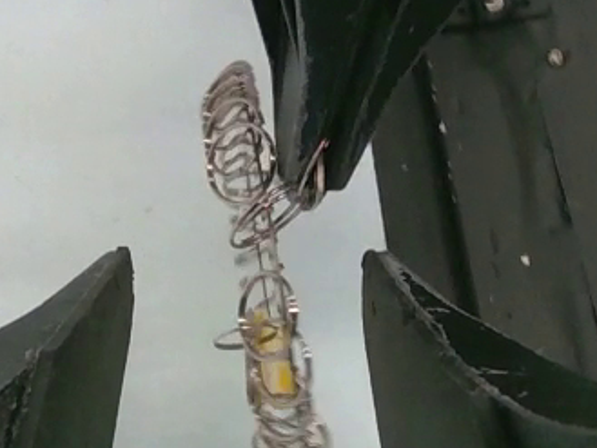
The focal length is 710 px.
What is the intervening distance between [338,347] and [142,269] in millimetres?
120

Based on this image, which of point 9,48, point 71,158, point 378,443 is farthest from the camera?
point 9,48

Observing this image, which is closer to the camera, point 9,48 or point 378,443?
point 378,443

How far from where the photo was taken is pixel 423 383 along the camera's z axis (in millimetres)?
101

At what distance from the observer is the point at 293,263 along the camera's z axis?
40.5cm

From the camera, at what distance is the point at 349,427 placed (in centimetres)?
37.5

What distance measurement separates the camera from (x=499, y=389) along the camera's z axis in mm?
81

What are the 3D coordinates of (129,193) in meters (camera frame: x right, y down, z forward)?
(-0.102, -0.019, 0.423)

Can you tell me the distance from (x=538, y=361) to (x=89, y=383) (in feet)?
0.21

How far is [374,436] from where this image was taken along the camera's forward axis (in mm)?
373

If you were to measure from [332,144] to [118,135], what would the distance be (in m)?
0.30

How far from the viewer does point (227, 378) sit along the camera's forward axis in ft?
1.26

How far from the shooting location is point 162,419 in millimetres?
379

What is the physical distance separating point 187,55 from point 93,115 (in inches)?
2.85

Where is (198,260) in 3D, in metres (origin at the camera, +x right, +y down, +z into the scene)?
(-0.058, 0.021, 0.407)

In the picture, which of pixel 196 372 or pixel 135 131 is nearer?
pixel 196 372

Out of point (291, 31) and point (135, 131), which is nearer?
point (291, 31)

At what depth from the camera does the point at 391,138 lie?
1.425 ft

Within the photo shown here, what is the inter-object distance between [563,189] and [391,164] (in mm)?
97

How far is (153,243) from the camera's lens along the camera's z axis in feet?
1.35

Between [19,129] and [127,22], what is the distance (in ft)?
0.34

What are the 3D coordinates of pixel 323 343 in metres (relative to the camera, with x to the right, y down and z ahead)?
(0.013, 0.064, 0.390)

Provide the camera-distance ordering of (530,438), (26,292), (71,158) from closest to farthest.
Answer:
(530,438)
(26,292)
(71,158)
